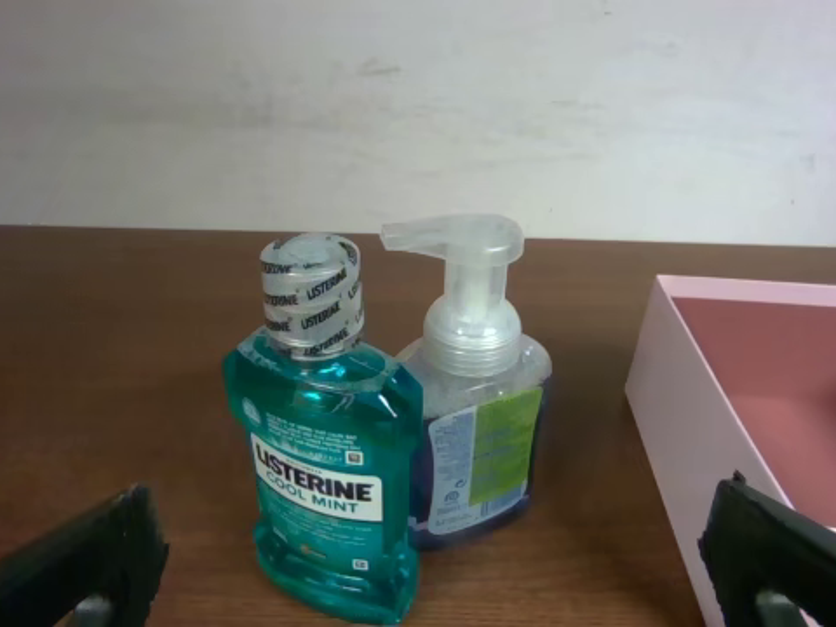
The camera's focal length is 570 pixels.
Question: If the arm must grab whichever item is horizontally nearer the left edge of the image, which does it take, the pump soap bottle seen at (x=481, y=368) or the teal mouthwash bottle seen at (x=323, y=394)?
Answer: the teal mouthwash bottle

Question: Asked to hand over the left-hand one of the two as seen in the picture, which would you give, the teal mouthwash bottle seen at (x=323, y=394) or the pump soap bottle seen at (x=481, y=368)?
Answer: the teal mouthwash bottle

